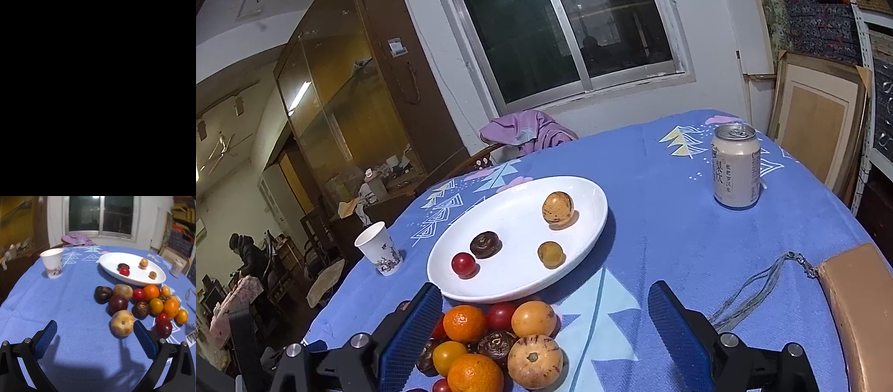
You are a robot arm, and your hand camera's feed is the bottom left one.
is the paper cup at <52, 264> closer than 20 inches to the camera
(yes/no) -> Yes
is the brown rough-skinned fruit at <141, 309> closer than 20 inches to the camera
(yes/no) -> Yes
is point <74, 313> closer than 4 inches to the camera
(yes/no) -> No
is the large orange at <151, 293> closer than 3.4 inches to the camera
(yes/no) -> No
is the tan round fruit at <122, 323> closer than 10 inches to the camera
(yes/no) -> Yes
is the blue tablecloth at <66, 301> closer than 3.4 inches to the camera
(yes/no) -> No
